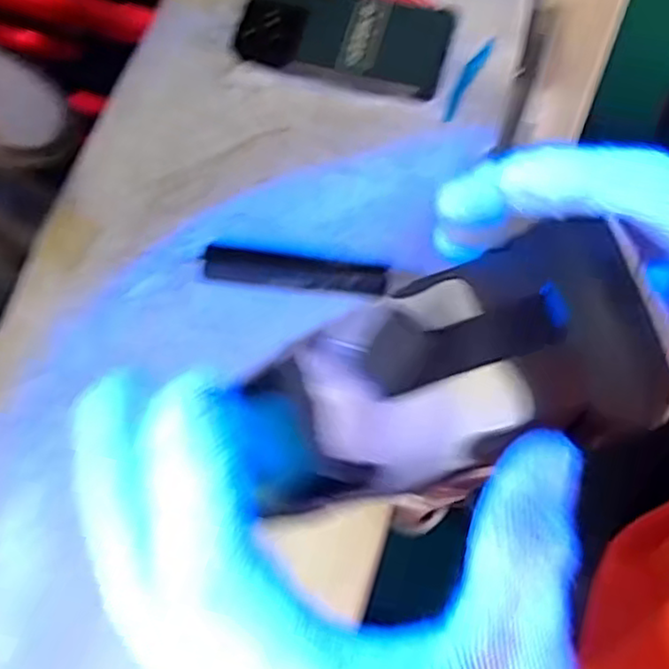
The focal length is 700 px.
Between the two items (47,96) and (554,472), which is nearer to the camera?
(554,472)

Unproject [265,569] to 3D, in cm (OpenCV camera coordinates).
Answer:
(-1.6, 5.7, 17.2)

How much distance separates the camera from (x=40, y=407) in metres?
0.472

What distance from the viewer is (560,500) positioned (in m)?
0.198

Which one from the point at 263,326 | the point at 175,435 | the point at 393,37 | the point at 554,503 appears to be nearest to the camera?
the point at 175,435

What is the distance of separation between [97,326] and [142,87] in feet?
0.660

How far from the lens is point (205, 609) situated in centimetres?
16.3

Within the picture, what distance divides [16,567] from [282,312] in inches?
8.91

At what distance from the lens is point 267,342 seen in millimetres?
482

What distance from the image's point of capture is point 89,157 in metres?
0.544

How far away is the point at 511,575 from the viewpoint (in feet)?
0.622

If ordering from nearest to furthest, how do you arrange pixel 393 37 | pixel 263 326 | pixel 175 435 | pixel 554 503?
1. pixel 175 435
2. pixel 554 503
3. pixel 263 326
4. pixel 393 37

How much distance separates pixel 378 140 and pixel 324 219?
0.078 meters

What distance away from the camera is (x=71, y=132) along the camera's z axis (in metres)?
0.587

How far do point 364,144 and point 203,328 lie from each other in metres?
0.184

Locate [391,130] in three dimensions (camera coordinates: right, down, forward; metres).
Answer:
(0.044, -0.155, 0.530)

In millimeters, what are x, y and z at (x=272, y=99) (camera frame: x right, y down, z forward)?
(-47, -181, 543)

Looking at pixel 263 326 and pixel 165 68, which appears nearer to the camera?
pixel 263 326

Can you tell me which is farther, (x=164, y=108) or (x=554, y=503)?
(x=164, y=108)

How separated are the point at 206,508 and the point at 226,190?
0.392m

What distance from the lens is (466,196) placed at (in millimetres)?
248

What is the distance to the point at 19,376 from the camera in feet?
1.573

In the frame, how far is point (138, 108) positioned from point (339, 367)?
17.13 inches
